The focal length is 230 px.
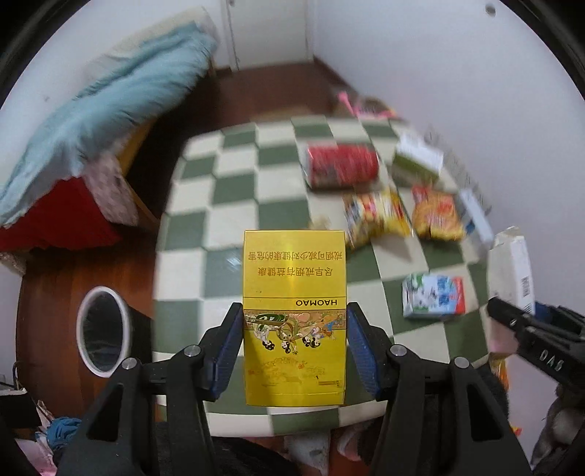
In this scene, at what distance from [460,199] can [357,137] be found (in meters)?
0.250

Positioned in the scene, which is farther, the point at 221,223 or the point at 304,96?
the point at 304,96

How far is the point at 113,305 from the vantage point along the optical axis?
0.517m

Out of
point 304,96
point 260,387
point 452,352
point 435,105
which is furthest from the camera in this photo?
point 304,96

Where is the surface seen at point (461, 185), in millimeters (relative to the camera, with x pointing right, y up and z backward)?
(606, 231, -626)

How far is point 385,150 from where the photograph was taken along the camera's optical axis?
40.9 cm

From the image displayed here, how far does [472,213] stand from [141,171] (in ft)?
4.972

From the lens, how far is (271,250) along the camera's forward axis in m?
0.125

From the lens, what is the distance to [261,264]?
12.4 centimetres

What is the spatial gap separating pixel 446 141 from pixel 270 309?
908 millimetres

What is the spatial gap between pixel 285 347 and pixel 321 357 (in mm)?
21

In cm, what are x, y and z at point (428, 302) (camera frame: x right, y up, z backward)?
(16.3, -6.6, -23.4)

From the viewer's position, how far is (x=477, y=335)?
9.20 inches

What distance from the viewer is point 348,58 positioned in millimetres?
1221

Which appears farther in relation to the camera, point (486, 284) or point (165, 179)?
point (165, 179)

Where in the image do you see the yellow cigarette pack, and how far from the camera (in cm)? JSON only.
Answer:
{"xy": [294, 319], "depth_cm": 11.8}

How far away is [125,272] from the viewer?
2.566ft

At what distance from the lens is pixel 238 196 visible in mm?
361

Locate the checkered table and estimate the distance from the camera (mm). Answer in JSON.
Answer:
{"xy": [234, 205], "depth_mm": 353}
